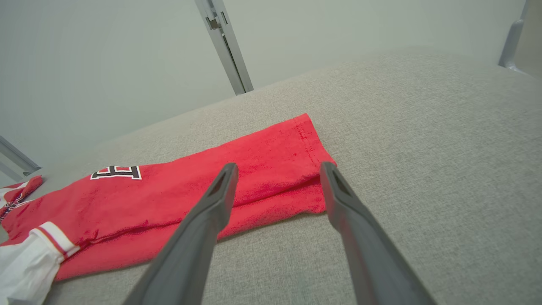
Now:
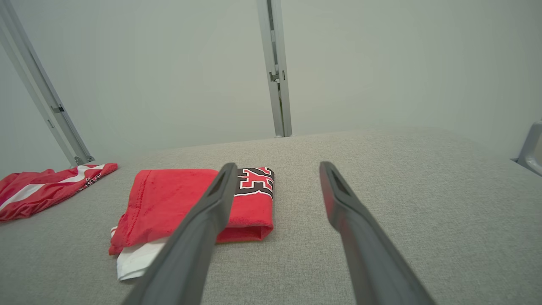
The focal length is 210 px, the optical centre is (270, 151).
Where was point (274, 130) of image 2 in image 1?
[231, 87]
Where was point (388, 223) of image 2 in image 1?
[366, 184]
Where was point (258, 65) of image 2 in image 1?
[190, 11]
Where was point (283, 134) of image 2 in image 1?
[242, 90]
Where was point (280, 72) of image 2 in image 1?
[218, 14]
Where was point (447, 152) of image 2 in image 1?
[429, 71]
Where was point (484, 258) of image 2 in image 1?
[498, 209]
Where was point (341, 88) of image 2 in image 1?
[297, 20]
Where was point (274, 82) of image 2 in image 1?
[216, 30]
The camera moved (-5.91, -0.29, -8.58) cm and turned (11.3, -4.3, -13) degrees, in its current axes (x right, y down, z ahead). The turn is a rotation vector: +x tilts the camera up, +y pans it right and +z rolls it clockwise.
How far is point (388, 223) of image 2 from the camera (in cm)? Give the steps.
In image 1: (366, 184)
Lens distortion: small
Without the rotation = (366, 184) rotated by (-11.3, 4.3, 13) degrees = (377, 256)
Shift in y = 256 - 223 = 33 px
Pixels from centre = 256 - 151 = 105 px
Depth = (focal length * move down - pixels from centre * move ahead) / shift = (210 * (-0.29) - 105 * (-8.58)) / 33 = (-60.9 - (-900.9)) / 33 = 840 / 33 = 25.5 cm
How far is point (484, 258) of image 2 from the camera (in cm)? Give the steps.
In image 1: (498, 209)
Lens distortion: too large to triangulate
Estimated depth ~ 20.9 cm
